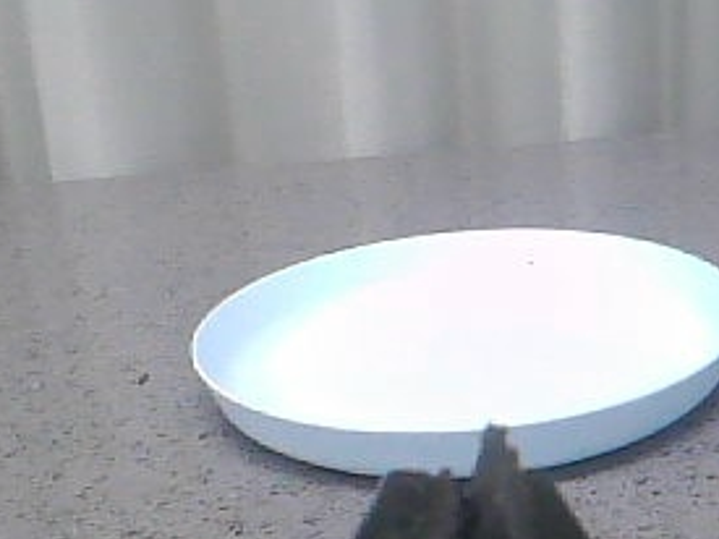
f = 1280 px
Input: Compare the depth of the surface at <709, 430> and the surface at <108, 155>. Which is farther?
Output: The surface at <108, 155>.
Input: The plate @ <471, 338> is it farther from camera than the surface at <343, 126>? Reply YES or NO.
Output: NO.
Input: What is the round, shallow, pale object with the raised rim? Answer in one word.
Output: Plate
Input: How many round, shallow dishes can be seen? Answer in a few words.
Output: Just one dish
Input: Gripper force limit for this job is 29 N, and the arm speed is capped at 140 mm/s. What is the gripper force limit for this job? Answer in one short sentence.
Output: The gripper force limit is 29 N.
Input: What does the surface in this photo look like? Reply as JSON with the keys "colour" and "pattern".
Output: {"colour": "grey", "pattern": "speckled"}
